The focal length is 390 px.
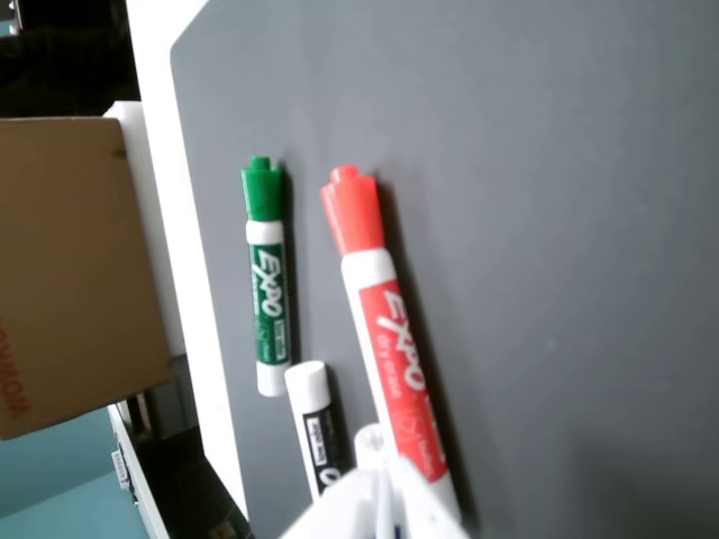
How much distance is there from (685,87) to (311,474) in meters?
0.184

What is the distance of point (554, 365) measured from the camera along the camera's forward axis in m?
0.093

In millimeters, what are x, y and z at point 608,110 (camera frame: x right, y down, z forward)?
(47, -31, 73)

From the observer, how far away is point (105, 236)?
55.3 centimetres

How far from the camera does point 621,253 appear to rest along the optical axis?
7.6 centimetres

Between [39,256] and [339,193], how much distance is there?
56.6 centimetres

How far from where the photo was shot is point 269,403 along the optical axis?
25.6 cm

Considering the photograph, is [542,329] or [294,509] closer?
[542,329]

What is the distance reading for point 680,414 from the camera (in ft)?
0.243

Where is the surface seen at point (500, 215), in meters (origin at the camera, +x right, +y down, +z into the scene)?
(0.035, -0.015, 0.095)

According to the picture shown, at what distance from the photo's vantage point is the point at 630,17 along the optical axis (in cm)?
6.7

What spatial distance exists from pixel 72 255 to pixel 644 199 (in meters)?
0.637

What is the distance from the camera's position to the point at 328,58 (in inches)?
5.18

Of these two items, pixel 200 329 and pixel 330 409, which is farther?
pixel 200 329

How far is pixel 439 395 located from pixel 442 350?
0.016m

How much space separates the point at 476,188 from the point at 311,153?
3.02 inches

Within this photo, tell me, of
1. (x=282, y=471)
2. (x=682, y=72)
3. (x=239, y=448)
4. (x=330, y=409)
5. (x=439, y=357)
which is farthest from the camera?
(x=239, y=448)

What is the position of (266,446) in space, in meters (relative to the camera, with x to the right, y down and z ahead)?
(-0.065, 0.123, 0.279)

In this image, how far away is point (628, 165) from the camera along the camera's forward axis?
7.2 centimetres

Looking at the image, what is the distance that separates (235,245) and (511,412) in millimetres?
187

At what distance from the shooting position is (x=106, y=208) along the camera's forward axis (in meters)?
0.550

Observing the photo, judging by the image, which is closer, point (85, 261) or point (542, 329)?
point (542, 329)

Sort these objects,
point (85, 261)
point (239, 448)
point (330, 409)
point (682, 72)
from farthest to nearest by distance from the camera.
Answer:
1. point (85, 261)
2. point (239, 448)
3. point (330, 409)
4. point (682, 72)
